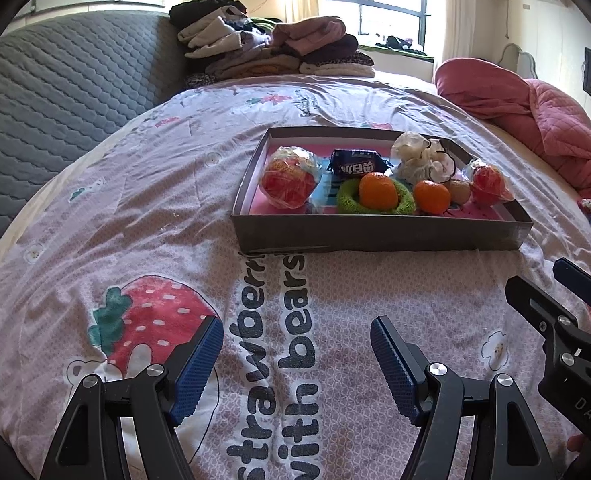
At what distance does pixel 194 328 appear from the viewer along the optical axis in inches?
5.67

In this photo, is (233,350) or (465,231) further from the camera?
(465,231)

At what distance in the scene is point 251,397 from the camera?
0.116m

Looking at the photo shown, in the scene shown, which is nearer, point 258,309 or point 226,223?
point 258,309

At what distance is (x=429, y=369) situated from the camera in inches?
2.66

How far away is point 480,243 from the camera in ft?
0.617

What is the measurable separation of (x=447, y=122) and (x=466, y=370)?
23.12 inches

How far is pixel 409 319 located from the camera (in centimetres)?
14.6

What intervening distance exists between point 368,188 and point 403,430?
0.594 ft

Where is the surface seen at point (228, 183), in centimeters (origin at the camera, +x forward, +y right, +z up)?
(28.2, -7.9, 6.8)

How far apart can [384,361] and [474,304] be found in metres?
0.114

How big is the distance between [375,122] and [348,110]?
78 mm

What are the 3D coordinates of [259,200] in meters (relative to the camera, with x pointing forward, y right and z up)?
(0.245, -0.036, 0.040)

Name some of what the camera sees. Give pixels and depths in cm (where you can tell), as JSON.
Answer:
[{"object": "blue snack packet", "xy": [353, 164], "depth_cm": 23.5}, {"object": "green ring", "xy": [349, 198]}, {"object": "white scrunchie", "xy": [421, 157], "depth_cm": 25.2}, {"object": "shallow grey tray", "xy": [379, 231], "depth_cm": 18.5}]

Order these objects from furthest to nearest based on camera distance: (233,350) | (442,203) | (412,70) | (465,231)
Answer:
(412,70) > (442,203) > (465,231) > (233,350)

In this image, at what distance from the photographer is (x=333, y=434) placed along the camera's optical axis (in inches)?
3.91

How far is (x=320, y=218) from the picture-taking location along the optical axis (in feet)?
0.588

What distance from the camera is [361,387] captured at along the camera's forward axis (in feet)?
0.389
